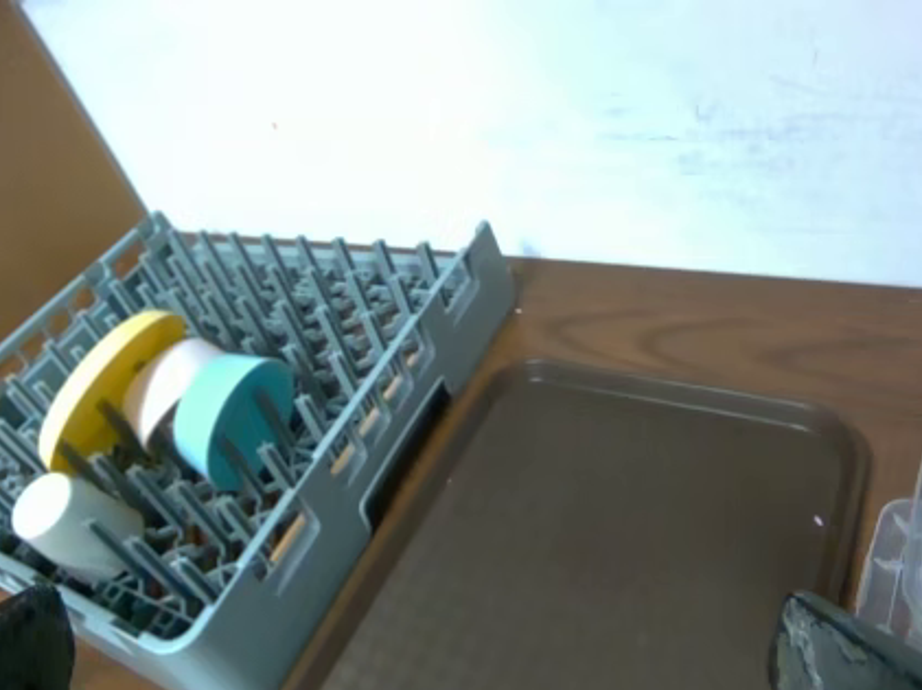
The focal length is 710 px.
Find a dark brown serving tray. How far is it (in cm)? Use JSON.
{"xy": [542, 656], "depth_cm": 46.1}
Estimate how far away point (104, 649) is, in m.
0.556
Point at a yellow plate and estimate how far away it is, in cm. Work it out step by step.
Pixel: (147, 331)
Opposite edges: (53, 469), (155, 311)
Span in the image = √((155 − 53)² + (469 − 311)²) = 188 px
True span ≈ 15.8 cm
Distance from the camera = focal length × true span / span in the image = 710 × 15.8 / 188 = 59.7 cm
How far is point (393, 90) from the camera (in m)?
0.715
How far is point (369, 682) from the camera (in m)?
0.484
